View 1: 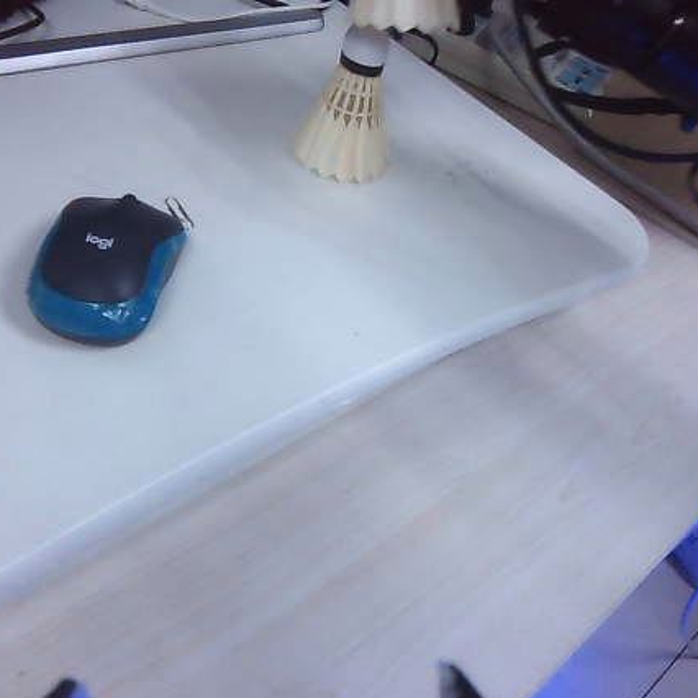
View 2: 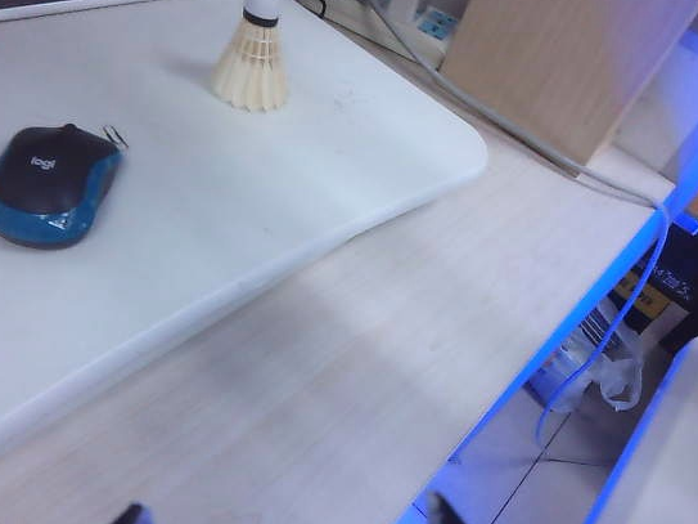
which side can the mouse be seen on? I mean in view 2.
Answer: left
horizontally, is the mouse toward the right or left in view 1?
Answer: left
